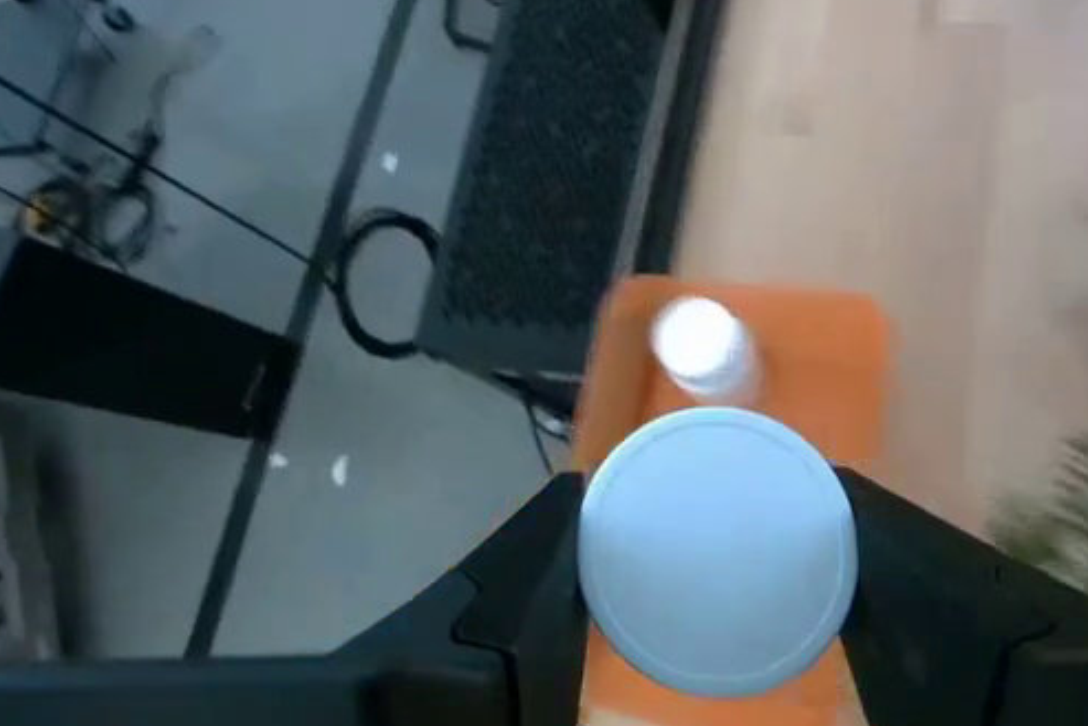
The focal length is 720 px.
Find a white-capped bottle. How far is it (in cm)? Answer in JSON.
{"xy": [716, 548], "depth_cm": 8.9}
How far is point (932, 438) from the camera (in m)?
0.33
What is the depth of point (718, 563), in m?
0.09
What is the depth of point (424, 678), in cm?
4.4
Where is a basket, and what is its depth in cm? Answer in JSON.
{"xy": [824, 374], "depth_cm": 35.2}
